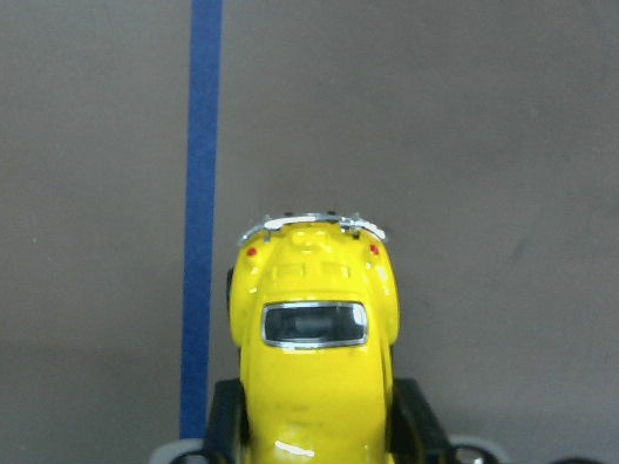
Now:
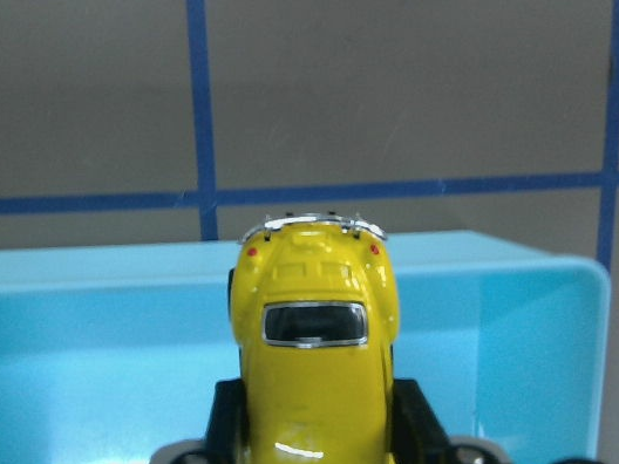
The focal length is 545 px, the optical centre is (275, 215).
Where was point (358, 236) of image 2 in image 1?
moved
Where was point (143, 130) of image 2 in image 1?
[106, 408]
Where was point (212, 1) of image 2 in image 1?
[223, 241]
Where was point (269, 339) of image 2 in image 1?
moved
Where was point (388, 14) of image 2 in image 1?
[486, 278]
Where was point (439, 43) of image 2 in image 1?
[558, 324]
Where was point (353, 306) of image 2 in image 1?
moved
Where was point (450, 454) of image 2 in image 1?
on the gripper
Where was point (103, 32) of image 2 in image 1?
[59, 271]
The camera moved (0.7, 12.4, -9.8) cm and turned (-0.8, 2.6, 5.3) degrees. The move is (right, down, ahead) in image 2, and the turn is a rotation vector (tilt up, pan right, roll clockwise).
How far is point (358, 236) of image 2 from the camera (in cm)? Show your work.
Match in image 1: it moved, so can't triangulate
Depth by eye ~ 15.5 cm
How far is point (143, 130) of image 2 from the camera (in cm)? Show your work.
Match in image 1: (106, 408)
Lens distortion: small
Without the rotation = (106, 408) rotated by (0.8, -2.6, -5.3) degrees = (98, 418)
Parallax in y = 418 - 130 = 288 px
Pixels from centre = 418 - 215 = 203 px
Depth = (focal length * move down - pixels from centre * move ahead) / parallax = (545 * 12.4 - 203 * (-9.8)) / 288 = (6758 - (-1989.4)) / 288 = 8747.4 / 288 = 30.4 cm
